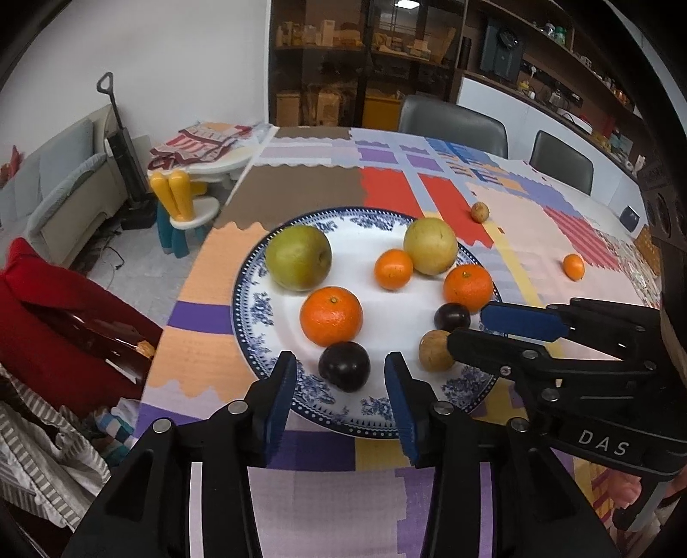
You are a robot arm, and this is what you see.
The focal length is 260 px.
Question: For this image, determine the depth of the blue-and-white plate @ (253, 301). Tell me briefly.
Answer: Estimated at 18.1 cm.

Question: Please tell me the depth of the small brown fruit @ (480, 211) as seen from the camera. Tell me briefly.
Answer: Roughly 29.1 cm from the viewpoint.

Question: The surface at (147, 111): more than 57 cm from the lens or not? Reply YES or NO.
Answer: YES

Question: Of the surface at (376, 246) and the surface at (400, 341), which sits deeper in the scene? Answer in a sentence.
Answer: It's the surface at (376, 246).

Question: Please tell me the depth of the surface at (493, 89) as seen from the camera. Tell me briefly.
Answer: Looks like 75.9 cm.

